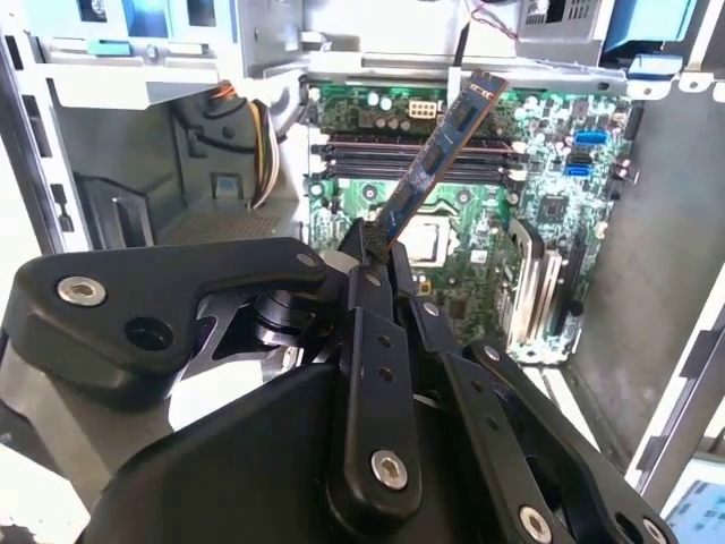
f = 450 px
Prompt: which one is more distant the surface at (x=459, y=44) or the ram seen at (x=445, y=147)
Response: surface at (x=459, y=44)

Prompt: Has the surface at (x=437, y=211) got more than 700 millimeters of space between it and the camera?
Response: No

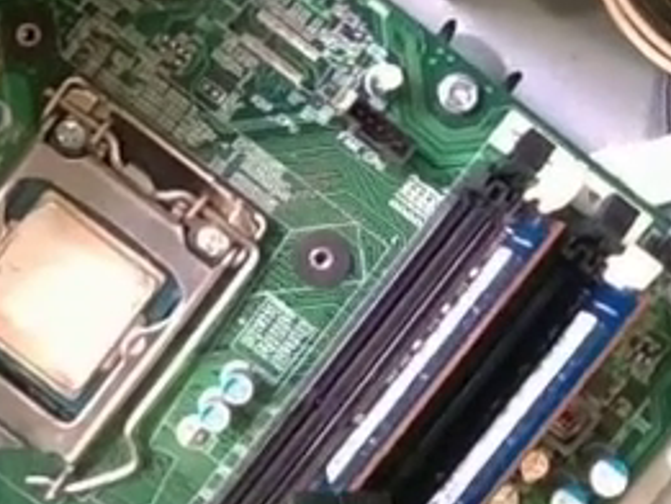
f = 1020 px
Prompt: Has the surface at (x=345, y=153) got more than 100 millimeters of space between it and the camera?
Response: Yes

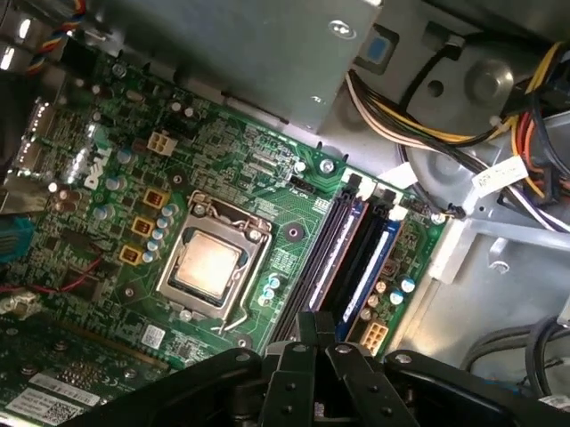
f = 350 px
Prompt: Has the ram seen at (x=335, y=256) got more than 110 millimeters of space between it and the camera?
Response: Yes

